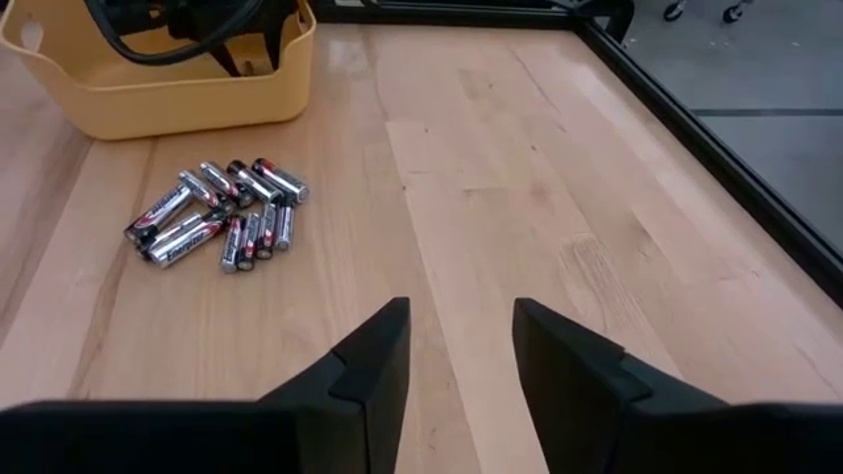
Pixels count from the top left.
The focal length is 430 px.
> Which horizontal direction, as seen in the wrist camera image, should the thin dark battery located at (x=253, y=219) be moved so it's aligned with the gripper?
right
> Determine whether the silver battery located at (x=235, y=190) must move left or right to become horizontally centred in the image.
right
